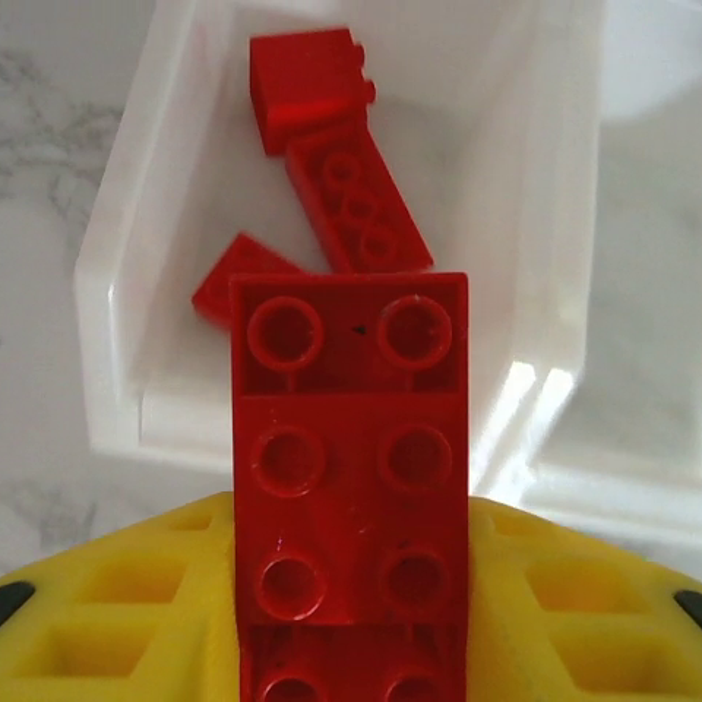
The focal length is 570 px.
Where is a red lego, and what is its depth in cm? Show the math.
Position in the image: (309, 84)
Opposite edges: (298, 33), (321, 125)
Size in the image = sqrt((321 - 298)**2 + (125 - 33)**2) = 95 px
Real size ~ 3.4 cm
Depth = focal length * real size / size in the image = 570 * 3.4 / 95 = 20.4 cm
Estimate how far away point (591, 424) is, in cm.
23.2
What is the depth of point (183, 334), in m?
0.214
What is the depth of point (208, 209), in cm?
22.6
